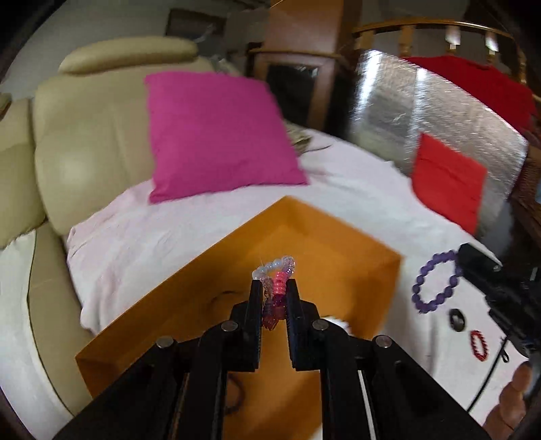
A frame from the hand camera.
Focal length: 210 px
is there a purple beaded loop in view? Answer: Yes, a purple beaded loop is on the right side, near the gripper arm.
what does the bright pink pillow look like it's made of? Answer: It looks like it's made of soft fabric.
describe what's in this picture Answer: A dark gripper holds a small pink and whitish item over an open orange-brown box on a white sheet, with a beige padded seat, a magenta pillow, a red cushion and some beaded loops around it.
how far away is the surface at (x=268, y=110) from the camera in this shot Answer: 0.498 m
